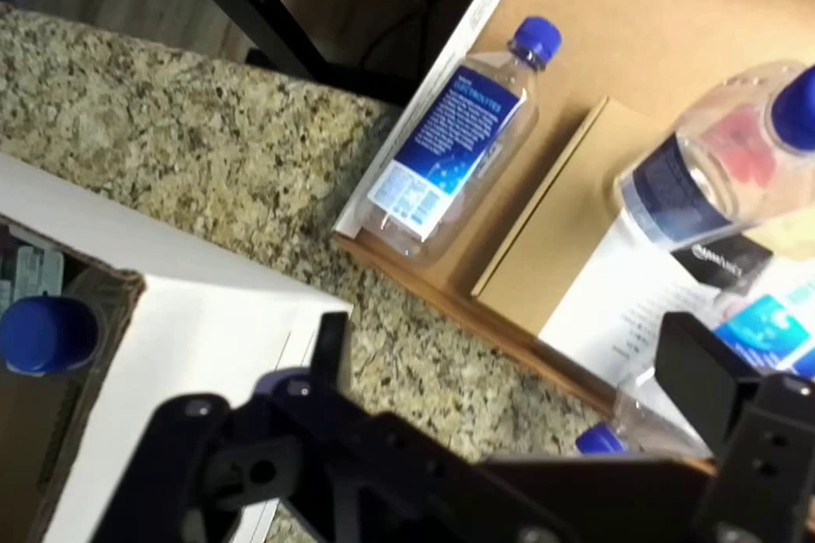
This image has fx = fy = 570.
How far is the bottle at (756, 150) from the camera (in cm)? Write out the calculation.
Real size: about 6.1 cm
Opposite edges: (729, 79), (781, 214)
Apparent size = sqrt((781 - 729)^2 + (214 - 79)^2) = 145 px
Depth = focal length * real size / apparent size = 570 * 6.1 / 145 = 24.0 cm
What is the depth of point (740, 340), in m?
0.30
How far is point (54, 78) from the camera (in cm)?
48.2
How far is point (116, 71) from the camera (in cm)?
47.3
